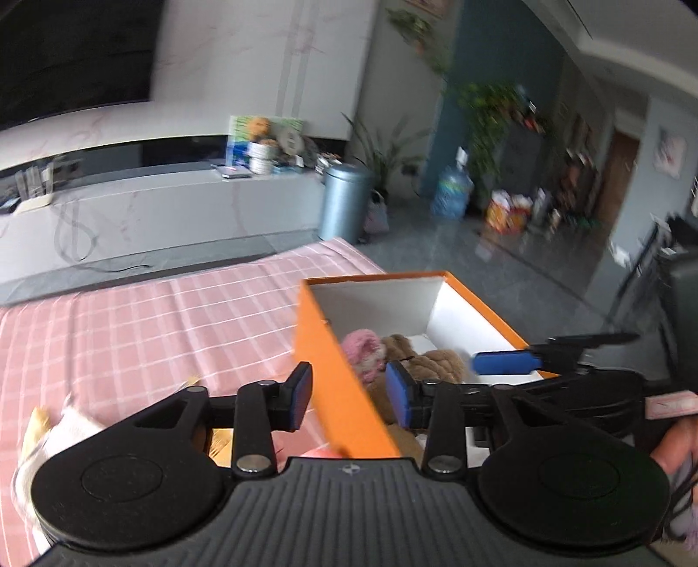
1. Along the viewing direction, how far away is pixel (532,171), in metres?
Approx. 2.688 m.
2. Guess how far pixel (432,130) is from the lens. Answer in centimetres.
Approx. 220.4 cm.
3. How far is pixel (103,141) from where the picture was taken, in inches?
Approx. 42.5 in.
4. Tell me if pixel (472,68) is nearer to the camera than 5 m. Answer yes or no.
Yes.
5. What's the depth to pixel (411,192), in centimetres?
Approx. 244.1 cm.
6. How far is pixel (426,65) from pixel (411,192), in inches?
Approx. 39.7 in.
